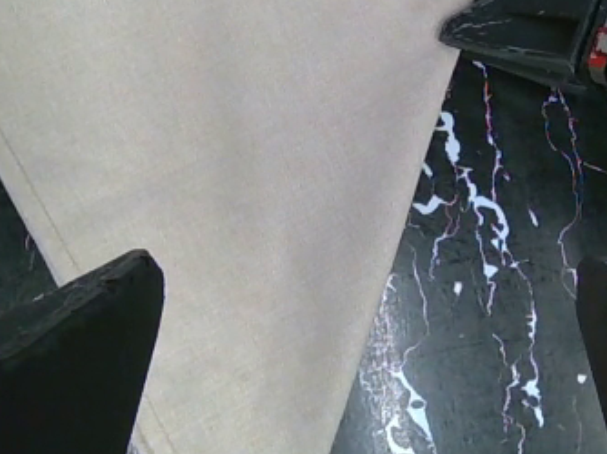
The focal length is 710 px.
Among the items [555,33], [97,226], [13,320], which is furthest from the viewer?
[97,226]

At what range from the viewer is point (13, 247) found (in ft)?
1.186

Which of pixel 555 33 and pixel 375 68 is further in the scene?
pixel 375 68

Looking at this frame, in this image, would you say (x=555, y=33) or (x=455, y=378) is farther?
(x=455, y=378)

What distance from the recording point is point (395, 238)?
38.0 centimetres

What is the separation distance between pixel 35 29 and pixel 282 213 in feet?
0.504

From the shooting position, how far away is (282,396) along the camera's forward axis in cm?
37.1

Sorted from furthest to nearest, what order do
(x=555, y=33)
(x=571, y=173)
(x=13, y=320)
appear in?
(x=571, y=173), (x=555, y=33), (x=13, y=320)

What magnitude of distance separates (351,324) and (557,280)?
0.120 m

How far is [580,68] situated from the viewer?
322 millimetres

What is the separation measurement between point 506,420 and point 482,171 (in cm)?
13.8

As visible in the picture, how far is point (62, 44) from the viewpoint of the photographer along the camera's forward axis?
0.364m

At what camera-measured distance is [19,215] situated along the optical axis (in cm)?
36.2

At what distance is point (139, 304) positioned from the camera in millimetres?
138

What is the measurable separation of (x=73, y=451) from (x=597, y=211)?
1.153 ft

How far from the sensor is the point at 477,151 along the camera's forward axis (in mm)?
387

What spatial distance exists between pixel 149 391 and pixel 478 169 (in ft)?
0.679

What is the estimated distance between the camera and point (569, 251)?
393mm

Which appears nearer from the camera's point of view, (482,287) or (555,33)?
(555,33)

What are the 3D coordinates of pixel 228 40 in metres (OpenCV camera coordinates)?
(-0.039, -0.098, 0.372)

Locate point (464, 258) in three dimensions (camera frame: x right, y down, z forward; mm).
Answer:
(89, 18, 386)

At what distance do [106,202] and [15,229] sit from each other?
0.044 metres

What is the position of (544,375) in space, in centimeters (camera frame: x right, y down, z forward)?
(13.5, 8.3, 39.0)
